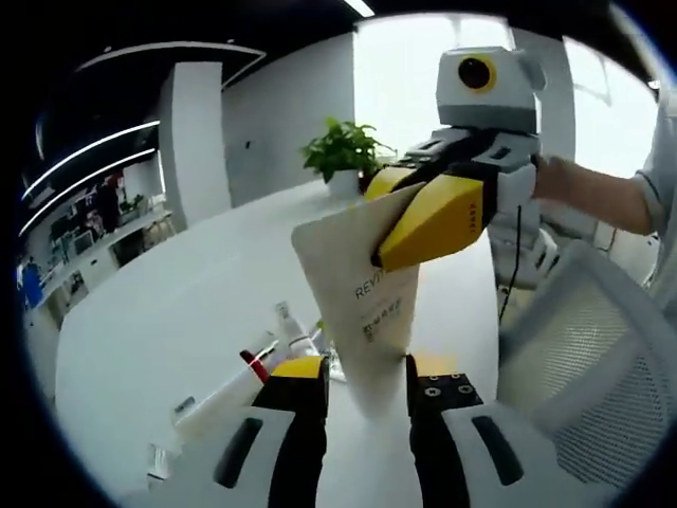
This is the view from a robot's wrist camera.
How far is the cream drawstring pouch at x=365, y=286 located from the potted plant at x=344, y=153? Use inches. 33.1 inches
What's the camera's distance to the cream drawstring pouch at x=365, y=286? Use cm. 8.0 centimetres
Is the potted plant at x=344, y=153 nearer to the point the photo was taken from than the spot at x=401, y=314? No
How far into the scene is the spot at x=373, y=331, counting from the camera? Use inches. 3.7 inches
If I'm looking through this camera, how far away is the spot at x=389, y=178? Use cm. 10.3 centimetres
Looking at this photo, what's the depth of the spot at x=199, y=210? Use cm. 207.6 centimetres
